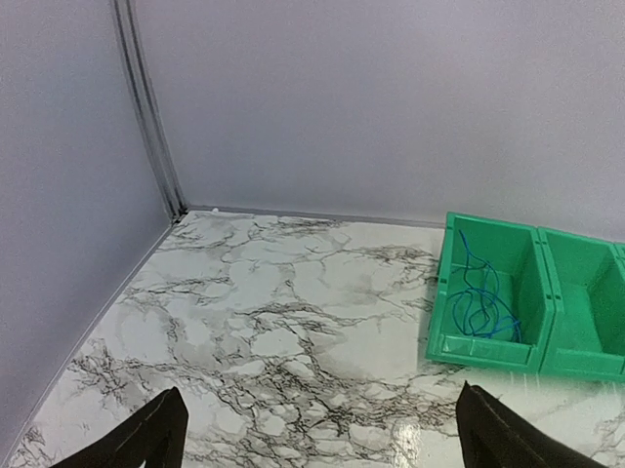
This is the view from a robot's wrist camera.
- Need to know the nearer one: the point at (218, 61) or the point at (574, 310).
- the point at (574, 310)
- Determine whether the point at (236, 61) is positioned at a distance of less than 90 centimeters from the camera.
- yes
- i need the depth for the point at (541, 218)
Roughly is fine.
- roughly 46 centimeters
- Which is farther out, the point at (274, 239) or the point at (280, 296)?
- the point at (274, 239)
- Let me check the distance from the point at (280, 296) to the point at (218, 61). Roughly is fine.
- roughly 36 centimeters
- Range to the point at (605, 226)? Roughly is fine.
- roughly 43 centimeters
